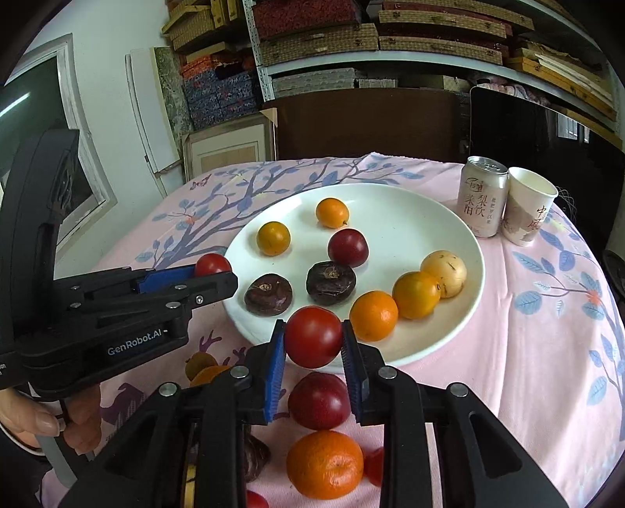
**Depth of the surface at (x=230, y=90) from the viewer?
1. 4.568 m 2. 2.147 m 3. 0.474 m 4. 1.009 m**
4

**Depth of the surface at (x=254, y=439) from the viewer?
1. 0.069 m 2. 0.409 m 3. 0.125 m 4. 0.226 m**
3

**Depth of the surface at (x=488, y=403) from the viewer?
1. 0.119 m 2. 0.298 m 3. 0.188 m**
1

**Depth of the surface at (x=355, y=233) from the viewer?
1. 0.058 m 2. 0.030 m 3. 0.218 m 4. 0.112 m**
3

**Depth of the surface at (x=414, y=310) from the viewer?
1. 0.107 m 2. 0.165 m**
2

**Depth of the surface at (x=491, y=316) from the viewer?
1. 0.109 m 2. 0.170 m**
2

